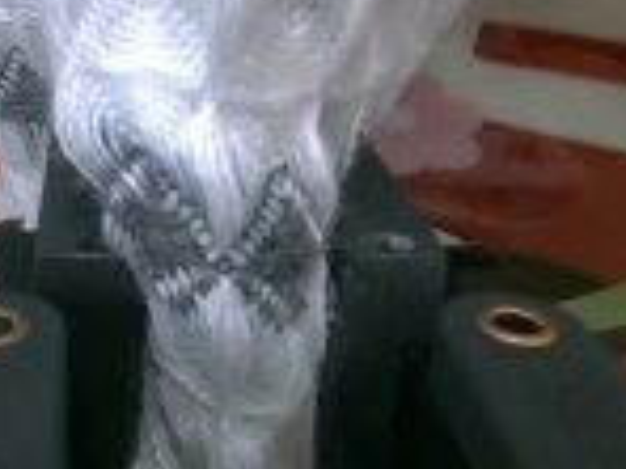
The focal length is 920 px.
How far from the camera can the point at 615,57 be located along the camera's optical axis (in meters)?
0.101

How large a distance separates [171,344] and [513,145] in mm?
56

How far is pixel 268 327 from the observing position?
7.4 centimetres

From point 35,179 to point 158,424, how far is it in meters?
0.033

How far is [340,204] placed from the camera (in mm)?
85

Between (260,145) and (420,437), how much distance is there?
1.16 inches

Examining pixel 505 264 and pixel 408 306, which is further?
pixel 505 264

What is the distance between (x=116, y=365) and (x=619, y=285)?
7.5cm

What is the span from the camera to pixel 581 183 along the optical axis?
0.117 meters

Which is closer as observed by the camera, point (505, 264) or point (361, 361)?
point (361, 361)

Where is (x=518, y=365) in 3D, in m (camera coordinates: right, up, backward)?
(0.014, -0.009, -0.072)

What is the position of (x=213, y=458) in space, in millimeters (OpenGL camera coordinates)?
(-9, -19, -79)

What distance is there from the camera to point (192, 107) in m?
0.067

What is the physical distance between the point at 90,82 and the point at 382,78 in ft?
0.078

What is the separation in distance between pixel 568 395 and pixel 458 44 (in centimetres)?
4.8

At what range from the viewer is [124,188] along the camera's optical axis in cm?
6.9

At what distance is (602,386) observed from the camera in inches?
2.78

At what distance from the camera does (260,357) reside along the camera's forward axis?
7.5 centimetres

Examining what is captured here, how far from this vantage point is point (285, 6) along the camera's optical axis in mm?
65

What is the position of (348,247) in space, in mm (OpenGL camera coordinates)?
(3, -1, -79)
